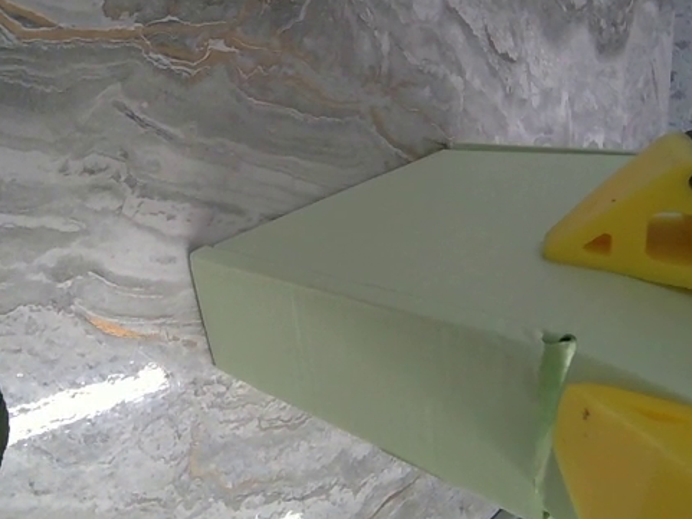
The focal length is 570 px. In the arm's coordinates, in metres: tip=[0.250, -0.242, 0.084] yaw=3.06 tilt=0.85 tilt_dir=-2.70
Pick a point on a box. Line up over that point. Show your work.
Box: at (417, 334)
Where the gripper would land: (76, 328)
Offset right in the picture ≈ 0.037 m
Offset up in the picture ≈ 0.007 m
Picture right, in the arm's axes = (cos(yaw), sin(yaw)) = (cos(3.06), sin(3.06)) = (-0.997, 0.082)
Picture up, in the arm's axes = (-sin(yaw), cos(yaw)) = (-0.082, -0.997)
Move = offset right · picture right + offset up · picture up = 0.037 · (-0.997, 0.082) + 0.007 · (-0.082, -0.997) = (-0.037, -0.004) m
Target = tip + move = (0.250, -0.242) + (-0.037, -0.004) = (0.213, -0.246) m
Distance to move = √((-0.037)² + (-0.004)²) = 0.037 m
Already lined up (within 0.02 m)? 0.037 ≥ 0.02, so no
